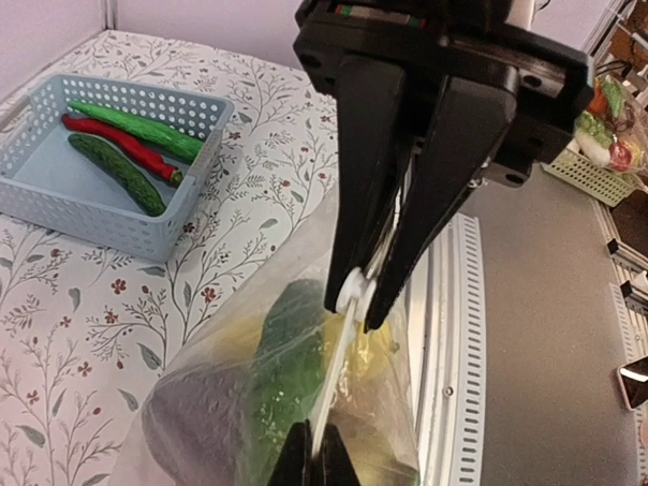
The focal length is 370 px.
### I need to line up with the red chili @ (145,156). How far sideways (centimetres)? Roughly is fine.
Left 21 centimetres

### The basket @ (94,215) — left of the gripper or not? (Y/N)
Y

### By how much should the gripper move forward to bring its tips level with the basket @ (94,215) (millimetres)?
Roughly 228 millimetres

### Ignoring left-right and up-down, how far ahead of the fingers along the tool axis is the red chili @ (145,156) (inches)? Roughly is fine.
Roughly 15 inches

